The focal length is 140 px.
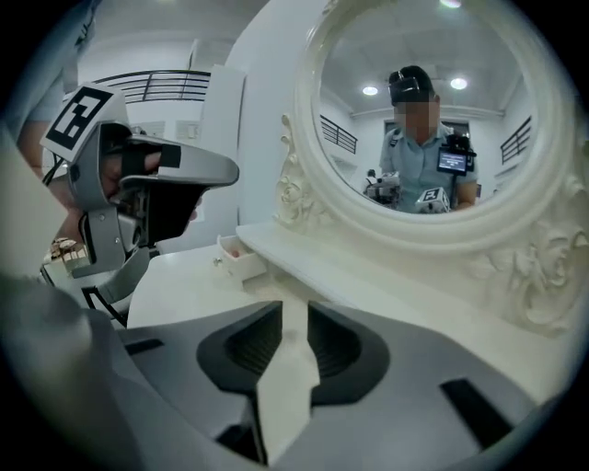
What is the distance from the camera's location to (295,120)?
0.271 m

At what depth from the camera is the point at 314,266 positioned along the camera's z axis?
8.43 inches

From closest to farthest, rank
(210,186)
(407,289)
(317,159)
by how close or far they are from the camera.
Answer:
(210,186) < (407,289) < (317,159)

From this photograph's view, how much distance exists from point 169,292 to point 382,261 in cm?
40.7

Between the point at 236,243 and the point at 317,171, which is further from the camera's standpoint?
the point at 236,243

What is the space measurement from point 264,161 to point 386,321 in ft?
2.014

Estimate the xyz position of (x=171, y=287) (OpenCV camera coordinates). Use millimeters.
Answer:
(-266, 117, 232)

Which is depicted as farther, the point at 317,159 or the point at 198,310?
the point at 317,159

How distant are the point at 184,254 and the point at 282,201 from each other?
351 millimetres

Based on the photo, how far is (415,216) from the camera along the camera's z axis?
0.480ft

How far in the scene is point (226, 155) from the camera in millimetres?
775

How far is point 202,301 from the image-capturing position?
21.8 centimetres

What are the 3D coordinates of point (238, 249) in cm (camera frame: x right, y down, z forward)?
(-15.0, 4.4, 36.2)

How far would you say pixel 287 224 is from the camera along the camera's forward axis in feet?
1.230

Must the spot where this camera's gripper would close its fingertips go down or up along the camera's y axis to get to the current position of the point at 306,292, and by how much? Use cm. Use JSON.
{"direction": "down", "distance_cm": 6.6}

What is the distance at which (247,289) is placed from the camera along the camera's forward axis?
0.871 feet

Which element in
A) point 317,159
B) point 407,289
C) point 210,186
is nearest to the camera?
point 210,186

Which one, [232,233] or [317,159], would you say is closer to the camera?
[317,159]

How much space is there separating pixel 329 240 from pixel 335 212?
0.063 metres

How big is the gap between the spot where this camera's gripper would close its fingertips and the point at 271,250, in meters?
0.156

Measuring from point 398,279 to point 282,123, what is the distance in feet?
1.427

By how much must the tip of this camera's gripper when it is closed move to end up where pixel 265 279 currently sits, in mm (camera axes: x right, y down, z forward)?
(-57, 49, 194)

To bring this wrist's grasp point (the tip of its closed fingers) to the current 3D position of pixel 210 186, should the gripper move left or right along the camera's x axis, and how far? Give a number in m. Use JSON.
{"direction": "left", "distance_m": 0.074}

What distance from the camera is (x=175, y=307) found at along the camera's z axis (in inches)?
7.44

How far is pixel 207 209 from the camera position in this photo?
0.800m

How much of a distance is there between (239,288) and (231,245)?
140 mm

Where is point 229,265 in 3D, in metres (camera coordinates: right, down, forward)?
(-0.127, 0.063, 0.257)
